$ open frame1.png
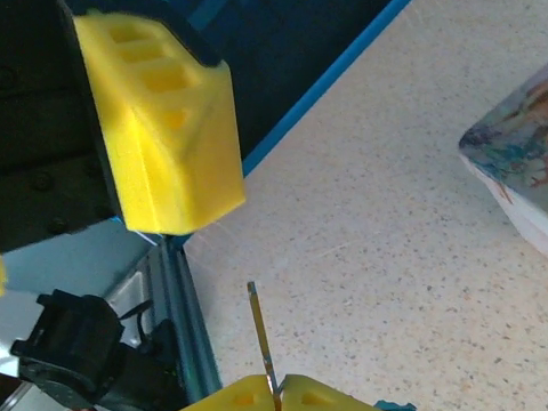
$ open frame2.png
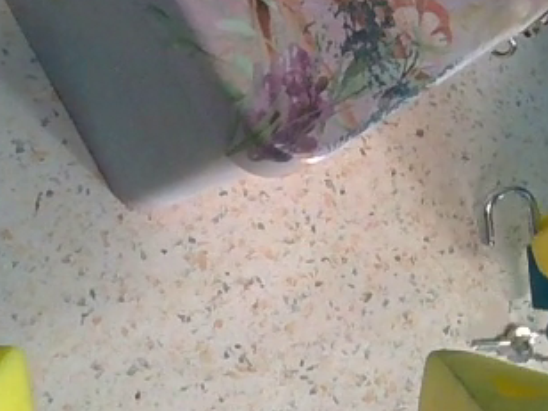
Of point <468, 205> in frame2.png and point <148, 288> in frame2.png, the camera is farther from point <468, 205> in frame2.png.
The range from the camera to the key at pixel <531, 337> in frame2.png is 29.1 cm.
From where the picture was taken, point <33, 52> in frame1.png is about 12.6 cm away.
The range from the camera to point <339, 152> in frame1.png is 51.7 cm.
